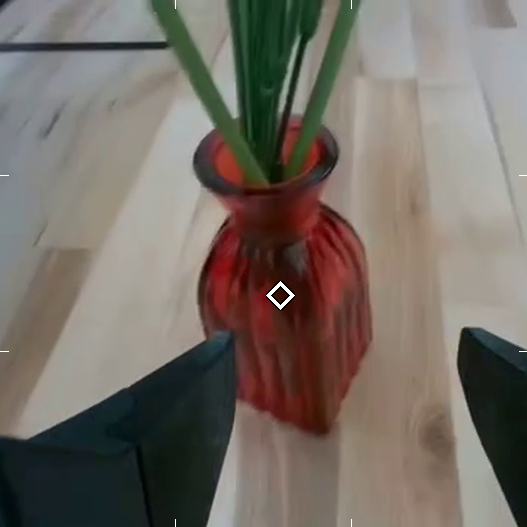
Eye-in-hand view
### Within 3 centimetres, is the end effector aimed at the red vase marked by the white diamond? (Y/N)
Y

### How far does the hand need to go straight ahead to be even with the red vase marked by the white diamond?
3.6 centimetres

